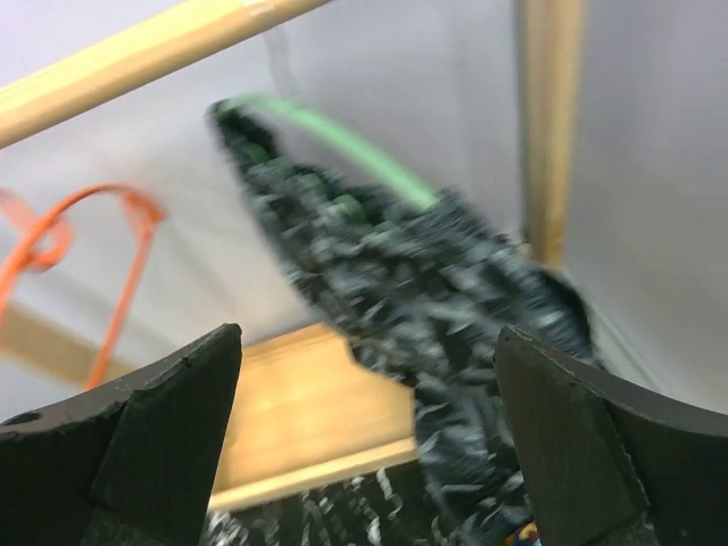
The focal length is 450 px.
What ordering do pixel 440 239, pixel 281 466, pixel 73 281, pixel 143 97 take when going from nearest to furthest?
pixel 440 239 → pixel 143 97 → pixel 73 281 → pixel 281 466

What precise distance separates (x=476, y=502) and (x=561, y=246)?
31.6 cm

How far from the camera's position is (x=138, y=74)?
0.25 meters

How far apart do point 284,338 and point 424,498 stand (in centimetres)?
33.2

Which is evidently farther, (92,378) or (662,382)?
(662,382)

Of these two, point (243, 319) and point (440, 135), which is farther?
point (243, 319)

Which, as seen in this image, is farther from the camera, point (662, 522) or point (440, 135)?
point (440, 135)

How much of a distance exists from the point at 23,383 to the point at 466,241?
734 millimetres

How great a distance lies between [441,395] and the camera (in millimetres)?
568

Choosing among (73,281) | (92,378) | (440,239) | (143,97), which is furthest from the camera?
(73,281)

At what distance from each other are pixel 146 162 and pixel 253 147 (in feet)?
0.48

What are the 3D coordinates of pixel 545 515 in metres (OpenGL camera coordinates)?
(0.042, -0.057, -0.105)

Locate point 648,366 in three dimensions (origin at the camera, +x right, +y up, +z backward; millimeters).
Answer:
(375, -119, -590)

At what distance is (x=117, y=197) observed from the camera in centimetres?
49.3

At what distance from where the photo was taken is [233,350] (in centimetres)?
14.3

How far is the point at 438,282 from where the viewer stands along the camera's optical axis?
294 mm

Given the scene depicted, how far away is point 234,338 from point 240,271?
0.52 metres

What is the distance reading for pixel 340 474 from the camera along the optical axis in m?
0.61

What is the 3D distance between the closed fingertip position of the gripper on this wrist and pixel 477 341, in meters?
0.20

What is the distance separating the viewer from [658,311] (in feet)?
1.69

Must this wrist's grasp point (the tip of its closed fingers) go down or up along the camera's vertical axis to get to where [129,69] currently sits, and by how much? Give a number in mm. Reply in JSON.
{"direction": "up", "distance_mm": 136}

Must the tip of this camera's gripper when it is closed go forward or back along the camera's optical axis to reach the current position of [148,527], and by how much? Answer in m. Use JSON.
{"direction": "back", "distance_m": 0.060}

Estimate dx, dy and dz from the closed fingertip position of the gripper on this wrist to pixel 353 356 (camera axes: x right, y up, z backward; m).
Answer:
(-0.023, -0.109, -0.581)

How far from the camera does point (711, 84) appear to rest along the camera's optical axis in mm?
327

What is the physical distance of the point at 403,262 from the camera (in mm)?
312

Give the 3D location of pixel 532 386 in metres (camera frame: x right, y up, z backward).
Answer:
(0.042, -0.027, -0.112)

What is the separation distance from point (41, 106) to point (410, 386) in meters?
0.53
